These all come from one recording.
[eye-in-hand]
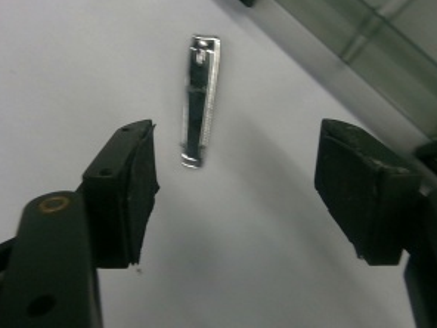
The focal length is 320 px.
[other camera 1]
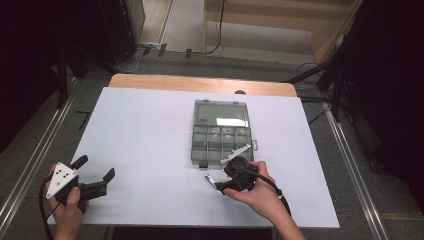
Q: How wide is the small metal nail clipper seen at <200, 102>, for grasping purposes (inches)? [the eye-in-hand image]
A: approx. 0.4 in
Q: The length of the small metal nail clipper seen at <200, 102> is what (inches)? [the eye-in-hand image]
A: approx. 2.3 in
